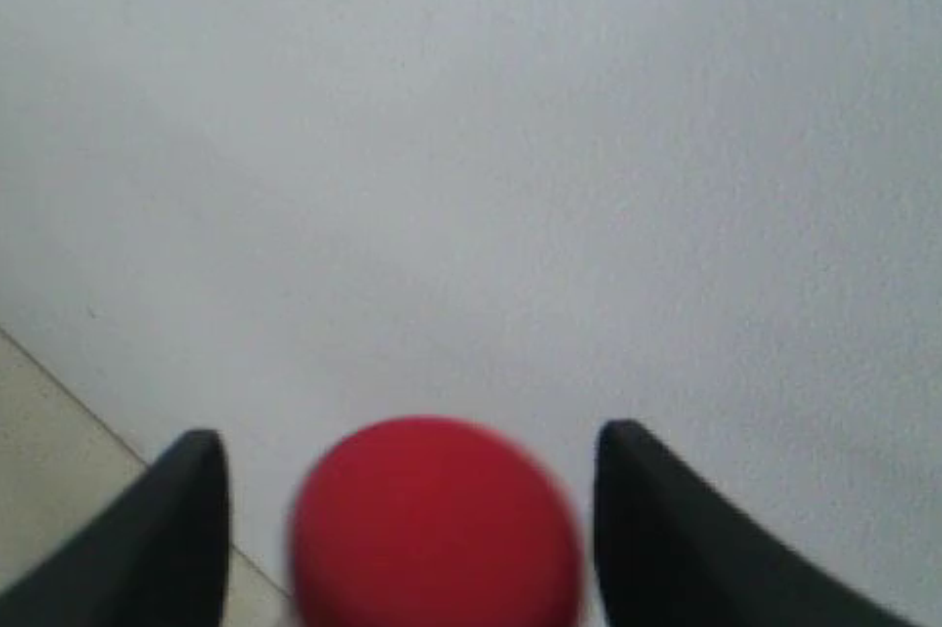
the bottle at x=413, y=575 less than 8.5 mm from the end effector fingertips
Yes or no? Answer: No
